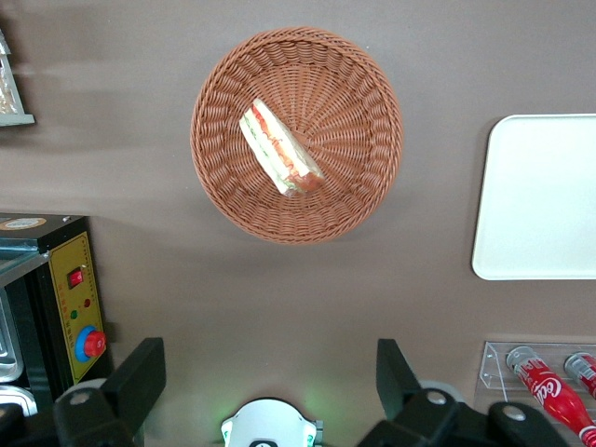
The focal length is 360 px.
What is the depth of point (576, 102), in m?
0.524
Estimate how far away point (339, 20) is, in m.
0.500
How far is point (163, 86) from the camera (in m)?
0.533
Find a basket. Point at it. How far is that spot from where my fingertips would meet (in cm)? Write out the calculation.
Where the fingertips would meet: pixel (273, 344), depth ~ 16.3 cm
Basket: pixel (318, 81), depth ~ 51.0 cm
Ahead = object depth - fingertip depth = 51.0 - 16.3 = 34.7 cm
Right of the fingertips ~ 3.7 cm
Down from the fingertips ~ -26.0 cm
Distance = sqrt(ahead**2 + right**2 + down**2) = sqrt(34.7**2 + 3.7**2 + (-26.0)**2) = 43.5 cm
